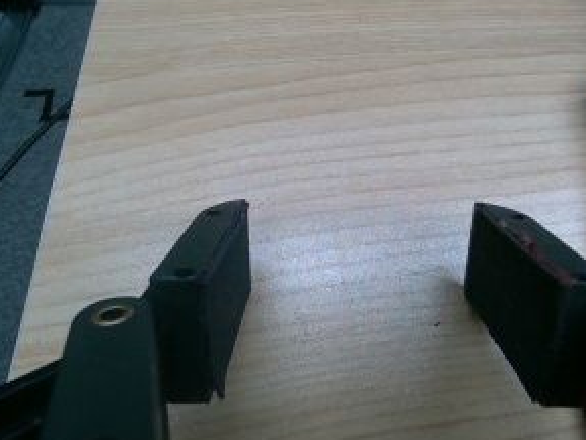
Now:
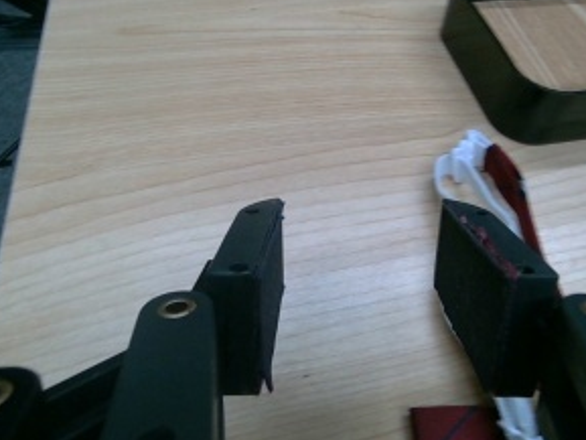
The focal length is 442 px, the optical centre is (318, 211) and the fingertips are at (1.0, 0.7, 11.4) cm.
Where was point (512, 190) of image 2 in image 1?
out of view
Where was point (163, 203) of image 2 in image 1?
[250, 109]
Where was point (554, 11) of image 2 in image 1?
out of view
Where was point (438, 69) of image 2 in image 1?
out of view
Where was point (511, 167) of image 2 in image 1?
out of view
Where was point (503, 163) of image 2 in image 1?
out of view
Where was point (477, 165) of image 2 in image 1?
out of view
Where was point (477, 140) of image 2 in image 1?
out of view
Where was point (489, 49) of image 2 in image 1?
out of view
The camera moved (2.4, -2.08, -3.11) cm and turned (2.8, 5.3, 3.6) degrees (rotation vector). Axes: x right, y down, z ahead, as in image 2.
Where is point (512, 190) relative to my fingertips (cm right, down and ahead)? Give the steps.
Same point in image 1: out of view, so can't triangulate
Depth ≈ 16.3 cm
Right of the camera = (x - centre x) · depth / focal length = (512 - 318) · 16.3 / 442 = 7.2 cm
Down from the camera = (y - centre y) · depth / focal length = (190 - 211) · 16.3 / 442 = -0.8 cm
From the fingertips = (right, down, depth) - fingertips = (7.2, -0.8, 16.3) - (1.0, 0.7, 11.4) = (6.2, -1.5, 4.9) cm
Between the fingers? no
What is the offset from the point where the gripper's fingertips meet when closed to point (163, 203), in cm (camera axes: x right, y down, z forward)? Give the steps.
Same point in image 1: (250, 109)
Lens distortion: small
Corrected for the turn = (250, 109) rotated by (-2.8, -5.3, -3.6) degrees = (203, 136)
Shift in y = 136 - 203 = -67 px
Pixels from centre = 136 - 211 = -75 px
Depth = (focal length · move down - pixels from centre · move ahead) / shift = (442 · (-2.08) - (-75) · (-3.11)) / (-67) = (-919.36 - 233.25) / (-67) = -1152.61 / (-67) = 17.2 cm
Right of the camera = (x - centre x) · depth / focal length = (163 - 318) · 17.2 / 442 = -6.0 cm
Down from the camera = (y - centre y) · depth / focal length = (203 - 211) · 17.2 / 442 = -0.3 cm
From the fingertips = (right, down, depth) - fingertips = (-6.0, -0.3, 17.2) - (1.0, 0.7, 11.4) = (-7.0, -1.0, 5.8) cm
Between the fingers? no
